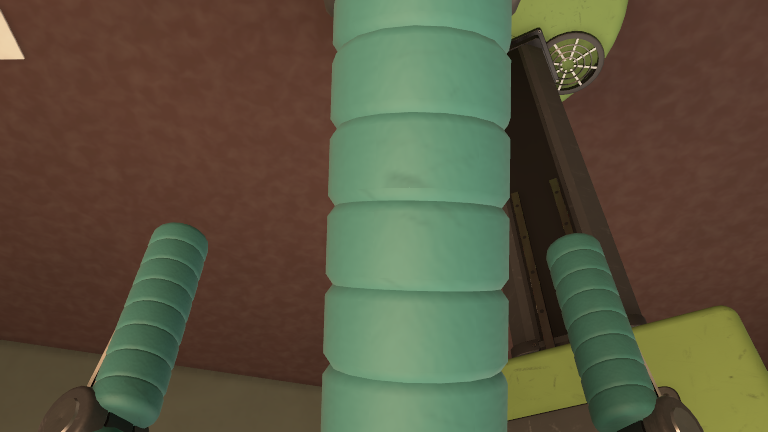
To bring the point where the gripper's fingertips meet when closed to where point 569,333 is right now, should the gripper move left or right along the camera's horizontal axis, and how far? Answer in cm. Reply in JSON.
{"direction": "right", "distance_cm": 4.3}

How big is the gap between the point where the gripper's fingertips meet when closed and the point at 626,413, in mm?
73

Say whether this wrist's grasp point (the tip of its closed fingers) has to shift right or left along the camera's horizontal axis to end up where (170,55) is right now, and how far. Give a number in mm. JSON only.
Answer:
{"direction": "left", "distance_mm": 504}

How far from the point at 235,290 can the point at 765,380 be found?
1.823 metres

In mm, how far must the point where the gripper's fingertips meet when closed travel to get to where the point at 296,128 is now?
1438

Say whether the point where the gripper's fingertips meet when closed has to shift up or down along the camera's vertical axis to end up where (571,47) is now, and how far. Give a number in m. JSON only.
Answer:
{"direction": "up", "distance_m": 0.304}

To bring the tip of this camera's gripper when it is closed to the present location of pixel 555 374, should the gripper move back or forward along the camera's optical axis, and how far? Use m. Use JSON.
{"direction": "forward", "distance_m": 0.321}

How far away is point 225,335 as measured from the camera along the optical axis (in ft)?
7.324

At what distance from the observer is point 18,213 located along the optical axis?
175.5 cm

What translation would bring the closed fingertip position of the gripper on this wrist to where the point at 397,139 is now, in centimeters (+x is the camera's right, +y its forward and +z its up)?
(0.1, -9.1, -0.9)

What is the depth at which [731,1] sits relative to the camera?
1.291 meters

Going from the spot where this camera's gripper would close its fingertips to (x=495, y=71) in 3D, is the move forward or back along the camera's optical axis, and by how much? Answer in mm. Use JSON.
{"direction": "back", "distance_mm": 89}

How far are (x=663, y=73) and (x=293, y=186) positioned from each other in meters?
1.009

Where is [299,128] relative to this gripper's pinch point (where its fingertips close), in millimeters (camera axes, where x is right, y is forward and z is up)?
(-222, 1403, 216)

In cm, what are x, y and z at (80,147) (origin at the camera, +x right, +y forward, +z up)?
(-81.8, 157.6, 18.5)

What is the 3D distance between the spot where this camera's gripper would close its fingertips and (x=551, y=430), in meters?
0.361

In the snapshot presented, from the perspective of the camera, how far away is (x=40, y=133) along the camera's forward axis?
5.058 feet

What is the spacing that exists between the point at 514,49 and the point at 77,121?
1.124 m

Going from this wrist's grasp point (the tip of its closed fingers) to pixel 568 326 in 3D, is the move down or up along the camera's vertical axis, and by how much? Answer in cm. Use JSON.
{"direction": "down", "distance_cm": 4.0}

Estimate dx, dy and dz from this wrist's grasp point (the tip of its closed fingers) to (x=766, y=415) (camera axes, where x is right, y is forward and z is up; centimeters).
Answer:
(24.1, 23.8, -14.0)
